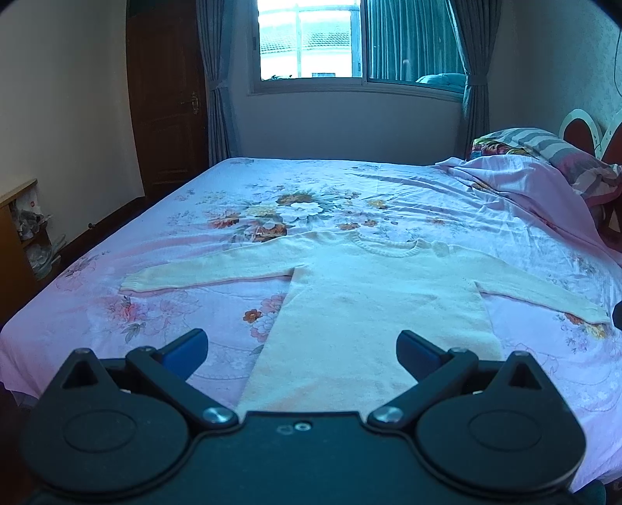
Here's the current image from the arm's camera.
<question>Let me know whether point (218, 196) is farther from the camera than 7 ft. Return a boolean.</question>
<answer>False</answer>
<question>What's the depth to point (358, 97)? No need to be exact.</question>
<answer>Estimated at 6 ft.</answer>
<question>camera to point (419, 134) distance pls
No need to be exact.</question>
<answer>It's roughly 6 ft from the lens.</answer>
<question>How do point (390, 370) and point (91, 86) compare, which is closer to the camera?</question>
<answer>That would be point (390, 370).</answer>
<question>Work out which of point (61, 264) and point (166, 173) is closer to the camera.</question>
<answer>Point (61, 264) sits closer.</answer>
